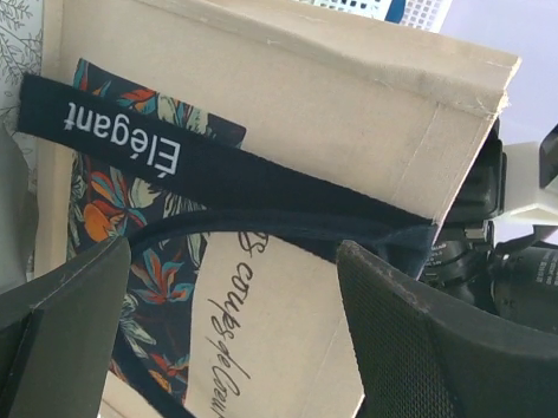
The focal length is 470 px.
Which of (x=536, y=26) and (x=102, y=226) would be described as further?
(x=536, y=26)

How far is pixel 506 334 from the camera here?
75 millimetres

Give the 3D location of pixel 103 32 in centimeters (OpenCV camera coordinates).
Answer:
(-10.5, -10.6, 26.5)

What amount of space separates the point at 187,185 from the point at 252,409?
14.1 centimetres

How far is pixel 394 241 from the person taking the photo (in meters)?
0.20

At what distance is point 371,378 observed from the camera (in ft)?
0.37

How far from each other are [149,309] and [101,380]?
185 mm

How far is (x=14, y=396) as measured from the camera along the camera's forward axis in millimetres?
72

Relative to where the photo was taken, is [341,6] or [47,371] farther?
[341,6]

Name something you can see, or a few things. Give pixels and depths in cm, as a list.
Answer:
- navy handle (160, 155): 25.3 cm

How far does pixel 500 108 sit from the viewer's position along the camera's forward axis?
0.19 meters

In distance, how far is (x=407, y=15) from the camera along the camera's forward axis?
79.4 centimetres

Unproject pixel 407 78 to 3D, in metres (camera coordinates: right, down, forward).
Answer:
(0.054, -0.056, 0.200)

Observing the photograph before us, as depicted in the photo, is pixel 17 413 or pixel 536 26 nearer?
pixel 17 413

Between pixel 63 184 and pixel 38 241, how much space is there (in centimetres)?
5.5

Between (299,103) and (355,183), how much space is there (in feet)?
0.15

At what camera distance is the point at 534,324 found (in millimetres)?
287

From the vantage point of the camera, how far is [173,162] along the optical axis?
25.0cm
